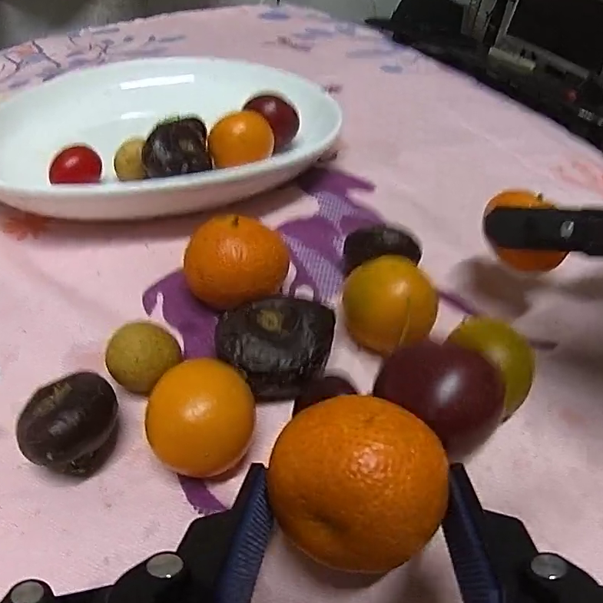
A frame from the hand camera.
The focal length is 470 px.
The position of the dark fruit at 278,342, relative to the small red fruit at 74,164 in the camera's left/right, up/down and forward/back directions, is 120 mm to the right, 95 mm down and 37 mm back.
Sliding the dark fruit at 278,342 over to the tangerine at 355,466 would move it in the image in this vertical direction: down.
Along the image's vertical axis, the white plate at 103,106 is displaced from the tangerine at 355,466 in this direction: up.
